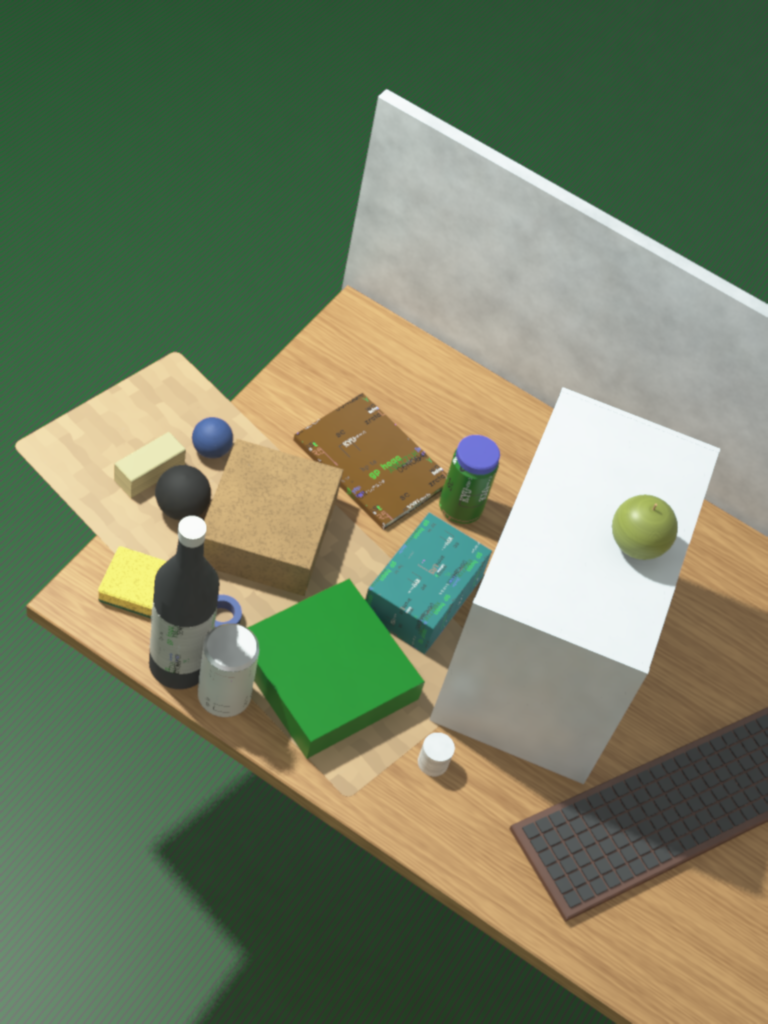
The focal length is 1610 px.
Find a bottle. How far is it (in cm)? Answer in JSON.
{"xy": [183, 609], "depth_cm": 184.1}
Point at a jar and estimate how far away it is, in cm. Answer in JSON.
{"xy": [469, 479], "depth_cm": 211.6}
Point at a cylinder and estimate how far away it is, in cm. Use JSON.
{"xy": [435, 754], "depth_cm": 194.8}
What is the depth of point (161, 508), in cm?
210.3
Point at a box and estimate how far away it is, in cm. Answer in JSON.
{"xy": [331, 668], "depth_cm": 198.8}
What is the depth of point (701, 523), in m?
2.27
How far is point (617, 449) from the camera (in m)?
1.96
